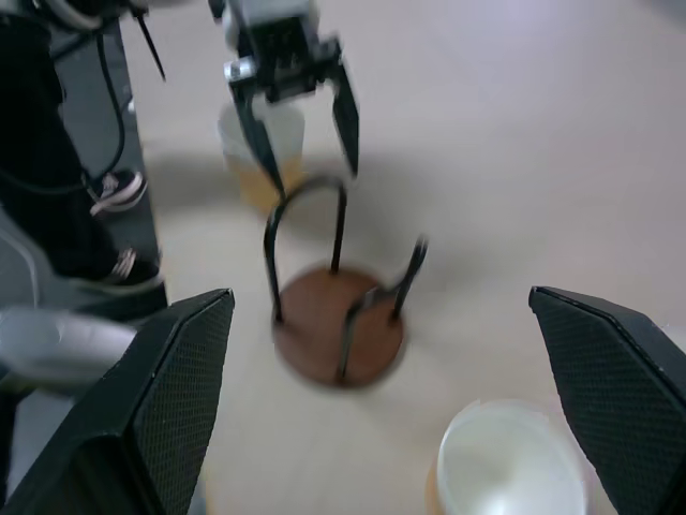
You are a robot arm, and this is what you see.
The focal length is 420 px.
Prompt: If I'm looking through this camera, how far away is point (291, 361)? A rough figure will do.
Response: Its depth is about 32 centimetres.

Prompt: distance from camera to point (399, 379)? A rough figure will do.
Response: It's about 32 centimetres away.

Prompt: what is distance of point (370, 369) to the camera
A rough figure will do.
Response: It's about 31 centimetres away.

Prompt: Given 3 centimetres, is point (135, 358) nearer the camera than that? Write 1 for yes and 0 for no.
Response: 0

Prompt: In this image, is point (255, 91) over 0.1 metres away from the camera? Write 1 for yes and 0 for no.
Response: 1

